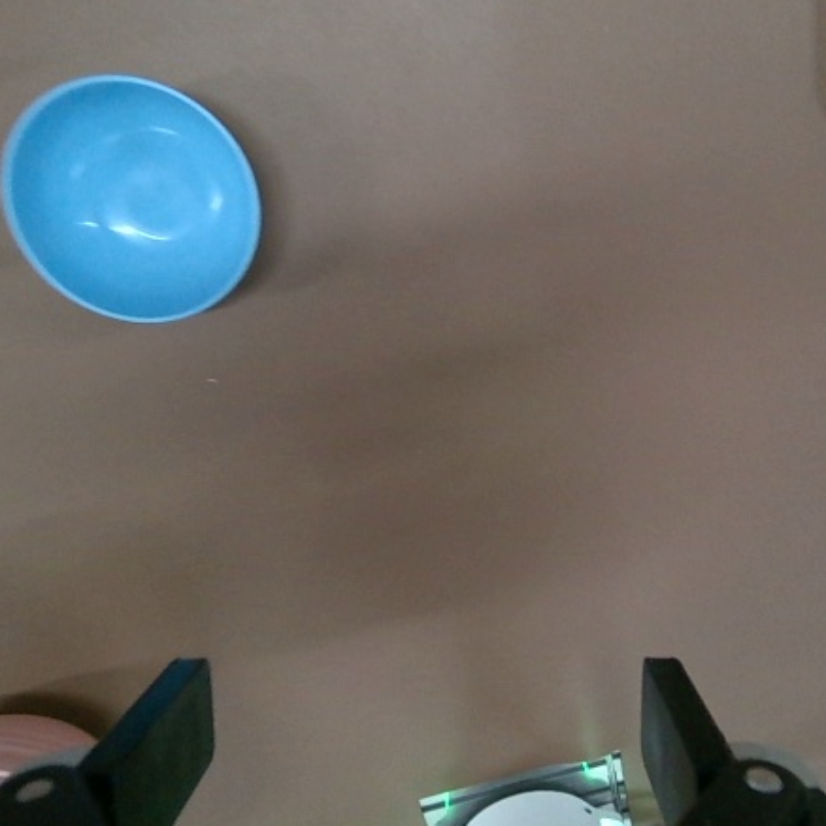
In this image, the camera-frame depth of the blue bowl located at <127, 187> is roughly 43.5 centimeters.
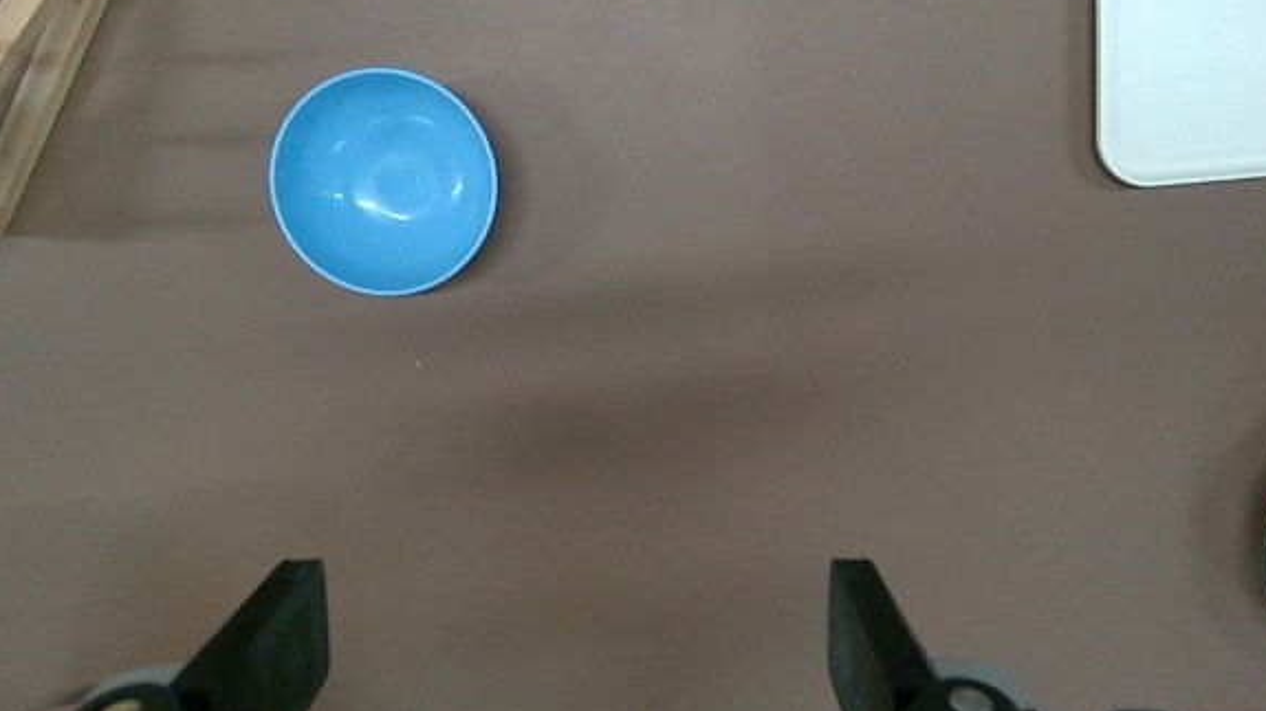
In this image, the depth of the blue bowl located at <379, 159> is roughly 53.8 centimeters.
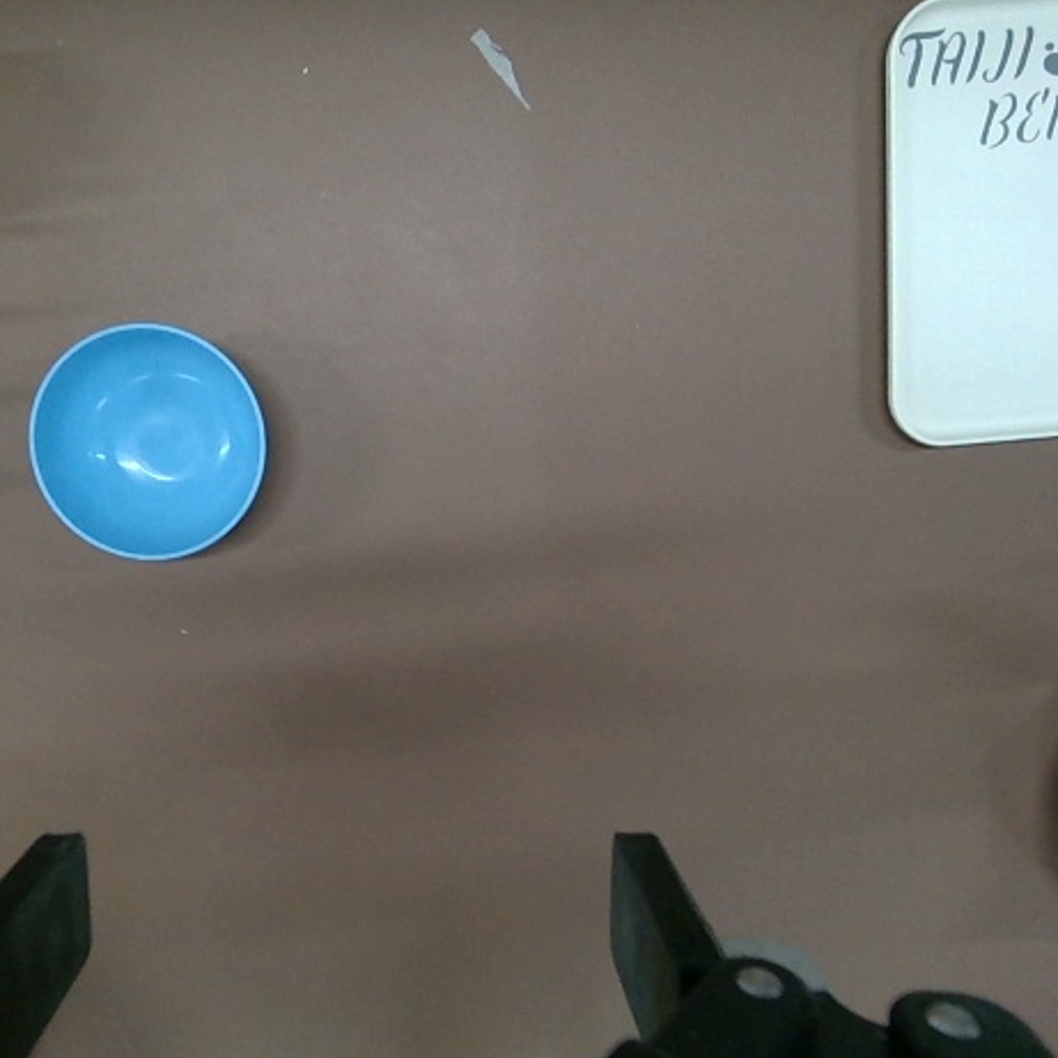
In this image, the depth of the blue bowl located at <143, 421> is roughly 54.0 centimeters.
